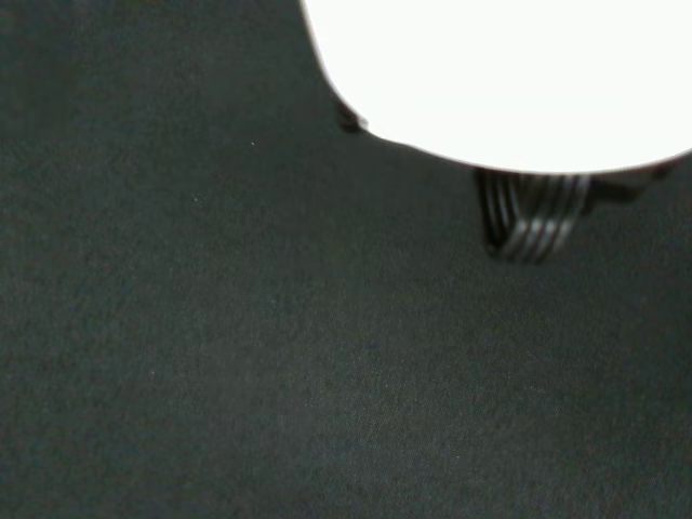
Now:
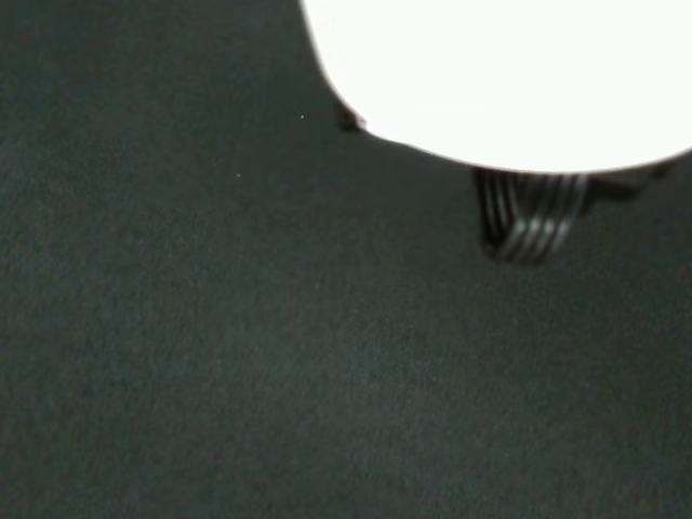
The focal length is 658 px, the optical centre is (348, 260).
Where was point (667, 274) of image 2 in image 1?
[602, 279]
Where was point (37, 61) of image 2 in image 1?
[6, 98]
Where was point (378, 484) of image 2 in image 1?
[338, 489]
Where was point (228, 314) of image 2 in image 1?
[191, 329]
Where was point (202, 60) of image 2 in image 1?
[158, 92]
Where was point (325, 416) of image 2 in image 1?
[286, 425]
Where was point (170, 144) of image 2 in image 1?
[131, 171]
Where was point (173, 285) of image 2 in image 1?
[138, 304]
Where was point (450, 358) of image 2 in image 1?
[401, 365]
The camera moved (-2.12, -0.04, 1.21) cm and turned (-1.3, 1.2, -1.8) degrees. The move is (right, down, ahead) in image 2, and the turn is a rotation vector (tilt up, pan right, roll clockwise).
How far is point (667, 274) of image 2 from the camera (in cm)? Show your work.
In image 1: (602, 279)
Lens distortion: small
With the camera's turn undone = (602, 279) rotated by (1.3, -1.2, 1.8) degrees = (586, 272)
Shift in x = 586 - 667 = -81 px
Pixels from centre = 586 - 348 = 238 px
Depth = (focal length * move right - pixels from centre * move ahead) / shift = (658 * (-2.12) - 238 * 1.21) / (-81) = (-1394.96 - 287.98) / (-81) = -1682.94 / (-81) = 20.8 cm
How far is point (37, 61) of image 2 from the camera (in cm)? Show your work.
In image 1: (6, 98)
Lens distortion: small
With the camera's turn undone = (6, 98) rotated by (1.3, -1.2, 1.8) degrees = (-8, 69)
Shift in x = -8 - 37 = -45 px
Pixels from centre = -8 - 348 = -356 px
Depth = (focal length * move right - pixels from centre * move ahead) / shift = (658 * (-2.12) - (-356) * 1.21) / (-45) = (-1394.96 - (-430.76)) / (-45) = -964.2 / (-45) = 21.4 cm
